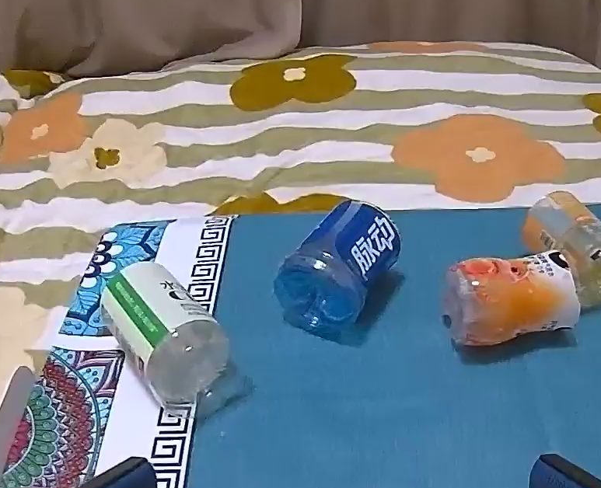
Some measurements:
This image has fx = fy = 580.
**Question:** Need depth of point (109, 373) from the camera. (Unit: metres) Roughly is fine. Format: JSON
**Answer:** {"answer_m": 0.40}

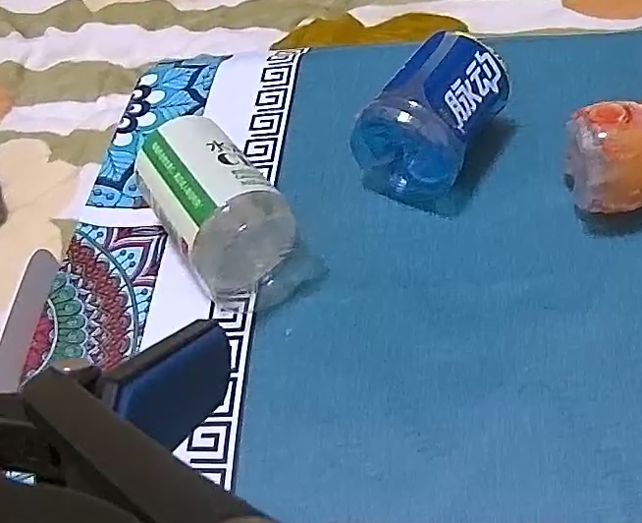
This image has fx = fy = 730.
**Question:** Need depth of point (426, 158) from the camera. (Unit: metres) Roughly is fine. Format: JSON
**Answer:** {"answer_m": 0.38}

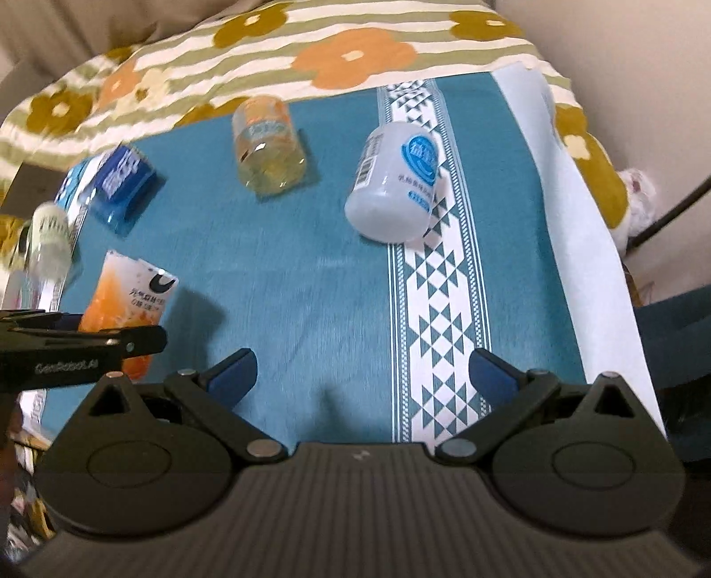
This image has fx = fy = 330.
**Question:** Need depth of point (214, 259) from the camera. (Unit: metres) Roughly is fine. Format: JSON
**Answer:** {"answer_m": 0.27}

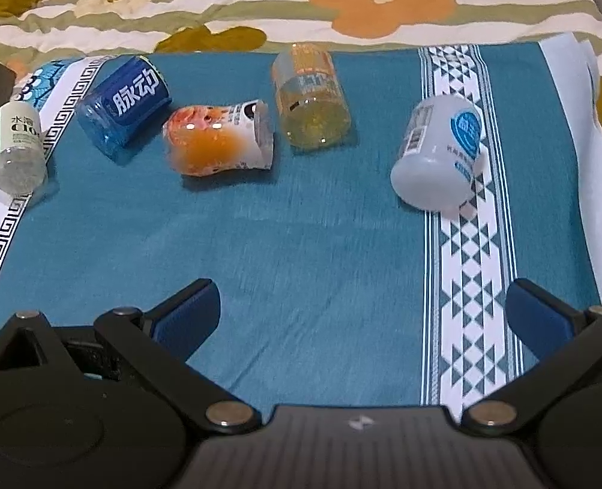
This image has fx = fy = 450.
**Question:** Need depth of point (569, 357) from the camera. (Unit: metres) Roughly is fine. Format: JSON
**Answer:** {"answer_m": 0.07}

